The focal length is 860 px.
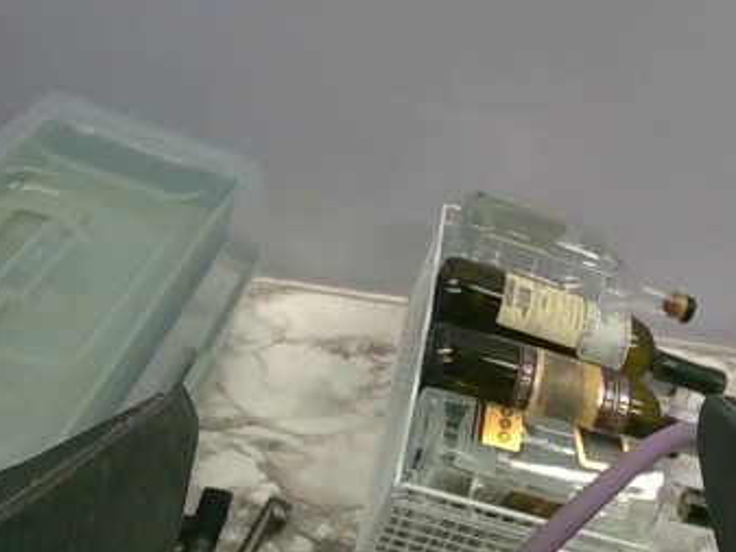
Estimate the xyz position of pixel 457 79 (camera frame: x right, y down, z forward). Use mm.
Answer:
(87, -187, 820)

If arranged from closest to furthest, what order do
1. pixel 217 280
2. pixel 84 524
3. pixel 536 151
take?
pixel 84 524, pixel 217 280, pixel 536 151

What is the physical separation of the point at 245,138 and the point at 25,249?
300 mm

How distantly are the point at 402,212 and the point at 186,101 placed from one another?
0.243 m

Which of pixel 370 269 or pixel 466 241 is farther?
pixel 370 269

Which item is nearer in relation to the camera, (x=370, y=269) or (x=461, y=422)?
(x=461, y=422)

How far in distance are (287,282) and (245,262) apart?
0.167 meters

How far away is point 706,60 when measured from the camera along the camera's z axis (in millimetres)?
814

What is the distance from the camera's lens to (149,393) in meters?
0.592

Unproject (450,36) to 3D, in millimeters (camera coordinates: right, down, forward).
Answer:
(77, -221, 792)

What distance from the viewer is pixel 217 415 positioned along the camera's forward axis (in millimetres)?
798

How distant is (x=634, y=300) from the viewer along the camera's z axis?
848 millimetres

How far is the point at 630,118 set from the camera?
2.803ft

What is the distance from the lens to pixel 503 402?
0.674 m

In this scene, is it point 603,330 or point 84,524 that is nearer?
point 84,524

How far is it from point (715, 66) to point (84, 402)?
2.149ft

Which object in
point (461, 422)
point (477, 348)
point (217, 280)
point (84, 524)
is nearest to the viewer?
point (84, 524)

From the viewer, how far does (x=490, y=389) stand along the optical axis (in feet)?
2.209

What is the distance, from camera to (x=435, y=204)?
2.999ft

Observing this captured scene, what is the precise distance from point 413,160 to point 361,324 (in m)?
0.188

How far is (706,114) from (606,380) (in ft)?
1.122

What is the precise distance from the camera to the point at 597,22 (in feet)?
2.583

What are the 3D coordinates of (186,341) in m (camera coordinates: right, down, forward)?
(-0.132, 0.049, 0.654)
